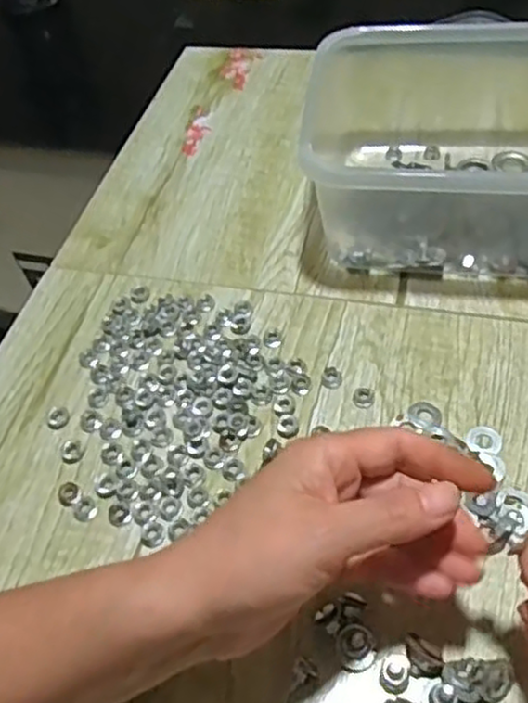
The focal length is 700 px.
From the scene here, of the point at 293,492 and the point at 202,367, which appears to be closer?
the point at 293,492

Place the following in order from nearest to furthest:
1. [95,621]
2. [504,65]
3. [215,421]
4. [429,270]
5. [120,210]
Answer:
[95,621] → [215,421] → [429,270] → [120,210] → [504,65]

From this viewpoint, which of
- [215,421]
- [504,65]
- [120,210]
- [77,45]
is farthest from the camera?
[77,45]

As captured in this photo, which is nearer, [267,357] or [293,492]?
[293,492]

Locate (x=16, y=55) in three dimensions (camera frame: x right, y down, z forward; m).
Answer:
(-0.331, -0.397, 0.927)

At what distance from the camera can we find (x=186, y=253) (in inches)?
18.95

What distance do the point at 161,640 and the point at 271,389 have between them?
175 millimetres

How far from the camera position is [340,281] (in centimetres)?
45.1

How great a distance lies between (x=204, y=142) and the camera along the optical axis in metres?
0.559

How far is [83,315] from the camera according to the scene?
45.5 cm

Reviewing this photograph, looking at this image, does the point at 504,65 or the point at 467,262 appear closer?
the point at 467,262

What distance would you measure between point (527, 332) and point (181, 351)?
205 millimetres

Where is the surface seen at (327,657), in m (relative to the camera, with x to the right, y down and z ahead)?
(0.028, 0.133, 0.316)

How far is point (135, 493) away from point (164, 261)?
172 millimetres

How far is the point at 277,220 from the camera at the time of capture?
493mm

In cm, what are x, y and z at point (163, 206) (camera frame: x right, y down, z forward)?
(-7.4, -10.8, 51.7)

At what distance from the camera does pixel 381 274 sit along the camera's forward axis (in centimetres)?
45.2

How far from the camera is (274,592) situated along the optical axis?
0.819ft

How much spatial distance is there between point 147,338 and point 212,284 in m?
0.058

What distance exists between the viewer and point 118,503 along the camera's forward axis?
371mm

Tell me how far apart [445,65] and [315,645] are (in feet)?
1.558

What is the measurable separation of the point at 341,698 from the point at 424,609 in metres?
0.053

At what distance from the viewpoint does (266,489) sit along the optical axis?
0.267 m
